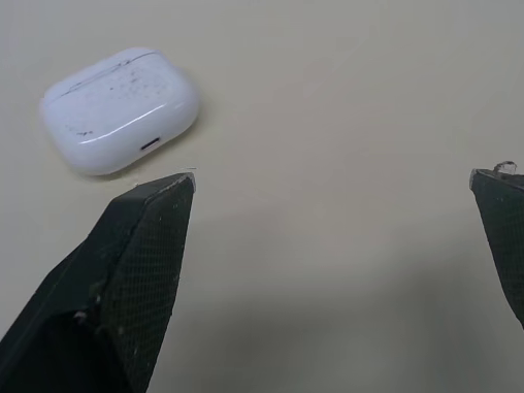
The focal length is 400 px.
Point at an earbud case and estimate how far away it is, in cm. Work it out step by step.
Position in the image: (121, 109)
Edge pixels: (56, 144), (183, 75)
Size in pixels = sqrt((183 - 56)^2 + (144 - 75)^2) = 145 px
Physical size ≈ 4.8 cm
Depth = focal length * physical size / size in pixels = 400 * 4.8 / 145 = 13.2 cm
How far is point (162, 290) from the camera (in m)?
0.076
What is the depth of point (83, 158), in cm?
13.0
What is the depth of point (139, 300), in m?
0.066
